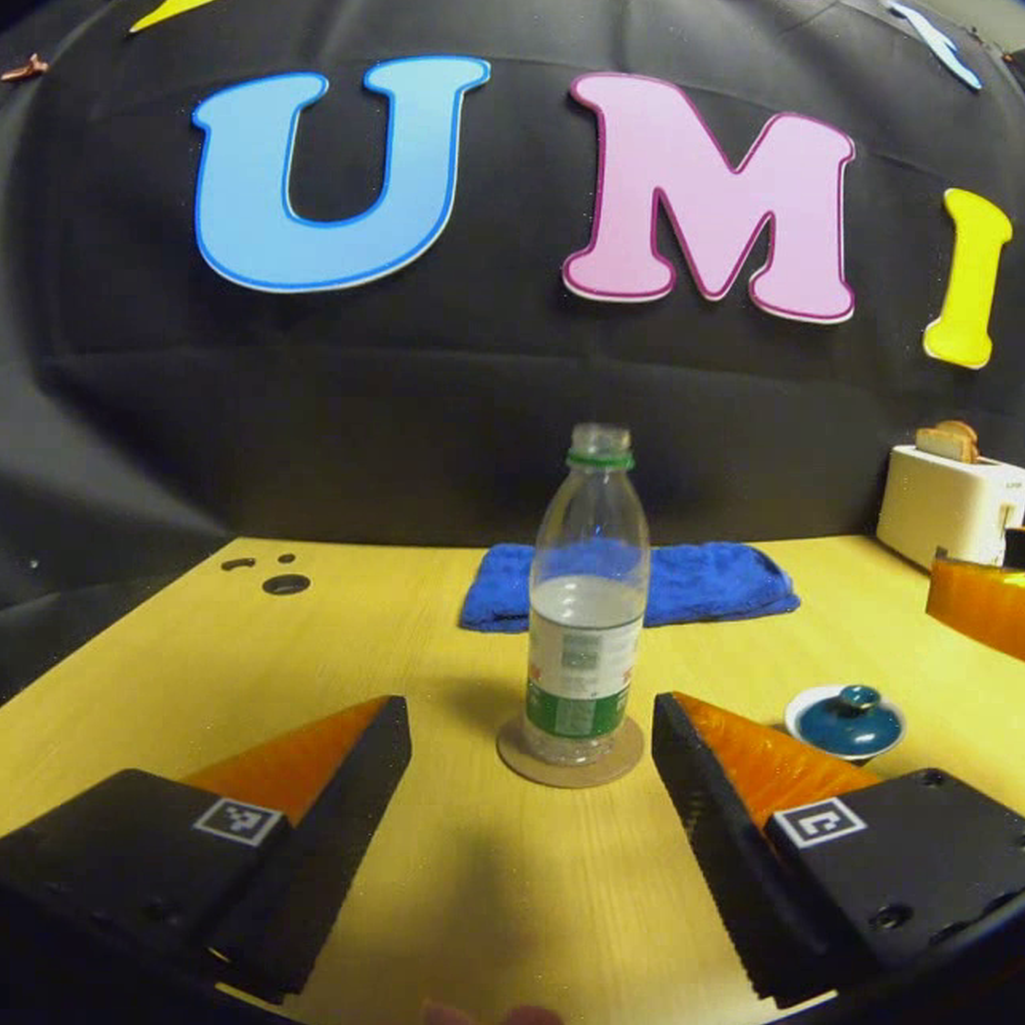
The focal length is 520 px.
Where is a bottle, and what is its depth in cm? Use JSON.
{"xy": [587, 582], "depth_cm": 23.6}
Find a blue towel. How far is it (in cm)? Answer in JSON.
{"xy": [714, 582], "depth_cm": 50.0}
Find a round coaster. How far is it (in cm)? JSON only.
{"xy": [593, 773], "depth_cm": 26.3}
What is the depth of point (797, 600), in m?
0.470
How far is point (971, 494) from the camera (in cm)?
44.8
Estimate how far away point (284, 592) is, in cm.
48.3
